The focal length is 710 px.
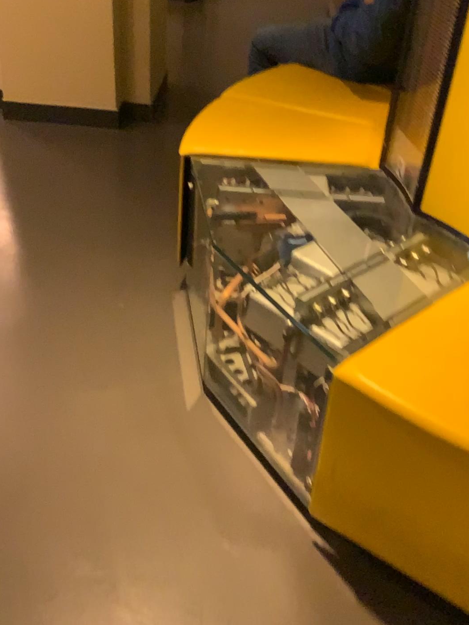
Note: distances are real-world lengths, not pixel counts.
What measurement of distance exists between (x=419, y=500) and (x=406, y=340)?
30cm

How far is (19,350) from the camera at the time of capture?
6.79 feet

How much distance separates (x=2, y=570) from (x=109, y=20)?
8.01 ft

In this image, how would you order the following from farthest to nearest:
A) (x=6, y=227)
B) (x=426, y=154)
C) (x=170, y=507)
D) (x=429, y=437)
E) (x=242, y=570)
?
(x=6, y=227) → (x=426, y=154) → (x=170, y=507) → (x=242, y=570) → (x=429, y=437)

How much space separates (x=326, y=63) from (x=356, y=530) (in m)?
1.82

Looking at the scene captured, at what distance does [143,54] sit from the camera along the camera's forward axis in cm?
327

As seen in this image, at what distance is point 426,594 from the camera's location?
1.49 m

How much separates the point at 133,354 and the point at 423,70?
44.1 inches

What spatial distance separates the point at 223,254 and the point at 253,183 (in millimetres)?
249

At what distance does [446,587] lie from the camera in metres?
1.38

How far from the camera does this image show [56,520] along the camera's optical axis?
1.61 meters

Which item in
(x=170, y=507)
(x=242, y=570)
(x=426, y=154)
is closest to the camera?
(x=242, y=570)

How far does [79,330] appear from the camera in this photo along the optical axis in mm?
2164

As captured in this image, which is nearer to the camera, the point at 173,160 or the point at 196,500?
the point at 196,500

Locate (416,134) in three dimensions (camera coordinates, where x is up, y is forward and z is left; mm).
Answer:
(484, 1916, -493)

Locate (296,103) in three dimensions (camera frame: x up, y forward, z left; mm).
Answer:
(730, 2468, -217)

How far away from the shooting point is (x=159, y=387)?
6.56 feet

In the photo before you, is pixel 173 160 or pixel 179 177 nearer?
pixel 179 177

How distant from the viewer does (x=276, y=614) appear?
4.84 ft

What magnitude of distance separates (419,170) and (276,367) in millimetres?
688

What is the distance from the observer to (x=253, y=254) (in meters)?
1.84

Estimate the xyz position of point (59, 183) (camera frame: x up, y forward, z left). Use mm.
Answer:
(532, 2928, 723)

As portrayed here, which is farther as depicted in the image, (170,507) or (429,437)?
(170,507)
